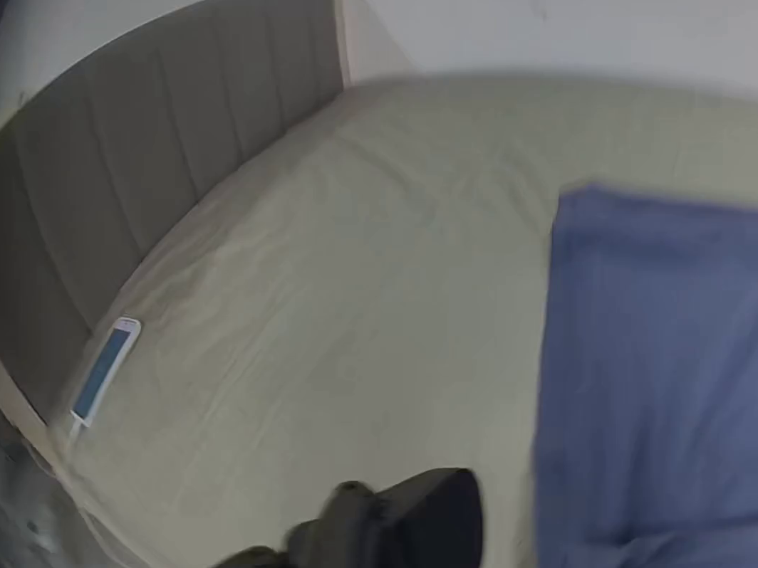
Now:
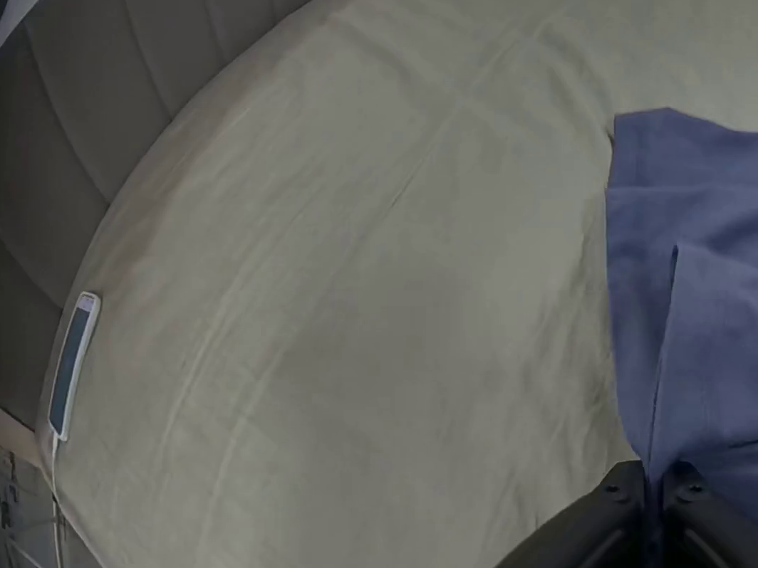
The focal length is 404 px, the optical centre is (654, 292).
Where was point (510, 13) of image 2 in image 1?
[479, 135]
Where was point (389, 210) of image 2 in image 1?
[399, 271]
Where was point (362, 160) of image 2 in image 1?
[377, 240]
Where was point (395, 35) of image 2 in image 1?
[391, 152]
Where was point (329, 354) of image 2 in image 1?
[358, 356]
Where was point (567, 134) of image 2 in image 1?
[521, 222]
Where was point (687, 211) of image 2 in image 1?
[600, 262]
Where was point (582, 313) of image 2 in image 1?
[530, 327]
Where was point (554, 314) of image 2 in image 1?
[512, 328]
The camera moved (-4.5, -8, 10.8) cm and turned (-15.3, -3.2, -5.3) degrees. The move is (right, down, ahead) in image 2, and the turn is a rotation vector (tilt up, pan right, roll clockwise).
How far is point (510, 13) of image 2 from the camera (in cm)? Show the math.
In image 1: (479, 135)
Lens distortion: too large to triangulate
Estimated depth ≈ 41.0 cm
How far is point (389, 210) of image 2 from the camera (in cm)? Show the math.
In image 1: (399, 271)
Lens distortion: too large to triangulate
Estimated depth ≈ 23.5 cm
